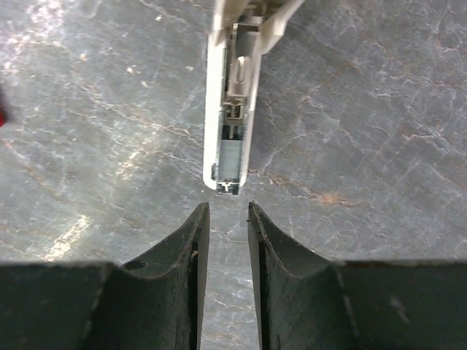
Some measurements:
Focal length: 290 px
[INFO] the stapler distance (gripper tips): 87 mm
